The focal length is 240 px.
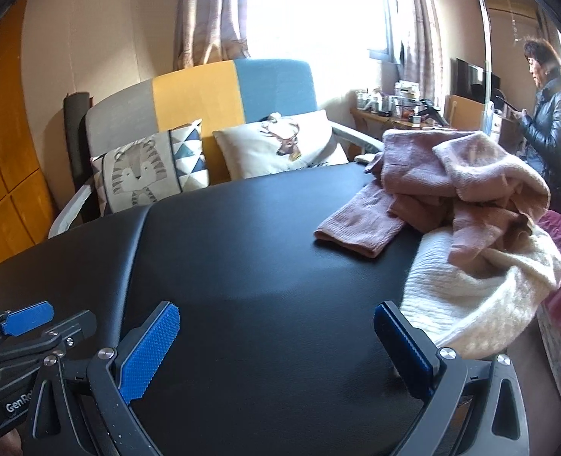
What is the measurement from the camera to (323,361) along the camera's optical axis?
0.213 meters

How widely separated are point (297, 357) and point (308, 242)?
188 mm

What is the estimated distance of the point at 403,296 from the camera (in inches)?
10.37

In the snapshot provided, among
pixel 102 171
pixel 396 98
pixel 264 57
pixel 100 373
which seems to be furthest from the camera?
pixel 396 98

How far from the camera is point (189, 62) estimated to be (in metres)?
0.895

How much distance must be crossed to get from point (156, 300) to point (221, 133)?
78.2 cm

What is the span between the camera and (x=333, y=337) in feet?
0.769

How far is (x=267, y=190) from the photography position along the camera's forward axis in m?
0.509

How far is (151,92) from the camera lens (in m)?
0.798

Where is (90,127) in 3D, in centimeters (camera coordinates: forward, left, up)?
(74.9, 87.6, 47.9)

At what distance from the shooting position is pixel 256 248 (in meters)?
0.365

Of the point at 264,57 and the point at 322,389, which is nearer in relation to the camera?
the point at 322,389

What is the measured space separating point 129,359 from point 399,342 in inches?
4.06

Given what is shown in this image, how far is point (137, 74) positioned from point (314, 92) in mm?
952

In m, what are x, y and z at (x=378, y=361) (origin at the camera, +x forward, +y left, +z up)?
(0.202, -0.104, -0.139)

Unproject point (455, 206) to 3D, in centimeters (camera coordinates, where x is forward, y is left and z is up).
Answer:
(29.7, -27.8, 3.6)

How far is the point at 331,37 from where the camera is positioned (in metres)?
1.114

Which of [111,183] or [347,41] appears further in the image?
[347,41]

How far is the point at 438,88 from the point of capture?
1.191 metres

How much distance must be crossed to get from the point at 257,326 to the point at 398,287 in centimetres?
18.9

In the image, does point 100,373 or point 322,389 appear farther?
point 322,389

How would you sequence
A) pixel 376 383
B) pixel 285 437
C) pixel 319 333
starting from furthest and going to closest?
1. pixel 319 333
2. pixel 376 383
3. pixel 285 437

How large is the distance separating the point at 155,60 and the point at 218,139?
26.35 inches
